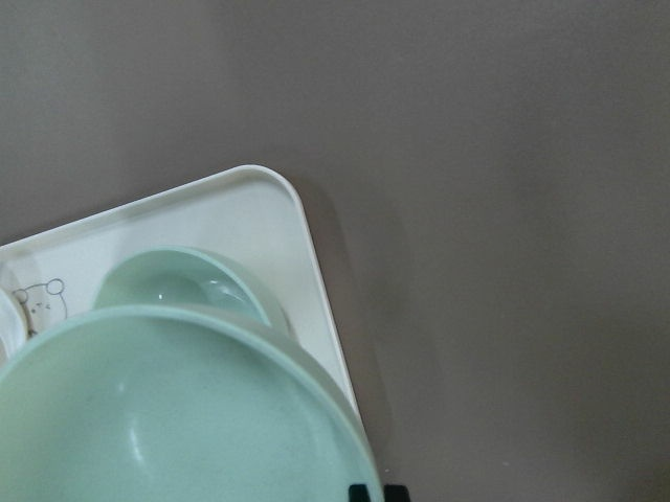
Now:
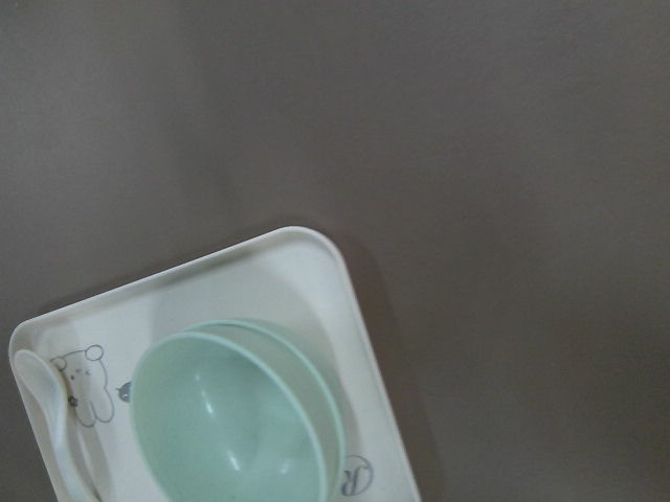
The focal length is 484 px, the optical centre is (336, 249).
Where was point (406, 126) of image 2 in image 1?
[369, 67]
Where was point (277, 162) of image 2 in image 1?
[241, 100]
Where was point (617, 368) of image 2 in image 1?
[557, 319]
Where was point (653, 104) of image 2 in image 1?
[611, 54]
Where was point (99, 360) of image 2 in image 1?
[60, 294]
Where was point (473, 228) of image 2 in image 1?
[428, 174]
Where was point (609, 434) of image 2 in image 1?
[546, 383]
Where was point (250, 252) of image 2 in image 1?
[210, 190]
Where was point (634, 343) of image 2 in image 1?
[576, 295]
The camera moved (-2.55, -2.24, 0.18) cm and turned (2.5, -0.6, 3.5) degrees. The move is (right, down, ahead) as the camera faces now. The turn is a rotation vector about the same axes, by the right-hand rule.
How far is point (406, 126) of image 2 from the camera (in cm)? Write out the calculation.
Match in image 1: (369, 67)
Lens distortion: small
Without the rotation = (369, 67) rotated by (-2.5, 0.6, -3.5) degrees = (363, 89)
Parallax in x = 363 - 406 = -43 px
Pixels from centre = 363 - 336 = 27 px
Depth = (focal length * move right - pixels from centre * move ahead) / parallax = (484 * (-2.55) - 27 * 0.18) / (-43) = (-1234.2 - 4.86) / (-43) = -1239.06 / (-43) = 28.8 cm
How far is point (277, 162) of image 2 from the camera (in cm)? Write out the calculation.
Match in image 1: (241, 100)
Lens distortion: small
Without the rotation = (241, 100) rotated by (-2.5, 0.6, -3.5) degrees = (239, 129)
Parallax in x = 239 - 277 = -38 px
Pixels from centre = 239 - 336 = -97 px
Depth = (focal length * move right - pixels from centre * move ahead) / parallax = (484 * (-2.55) - (-97) * 0.18) / (-38) = (-1234.2 - (-17.46)) / (-38) = -1216.74 / (-38) = 32.0 cm
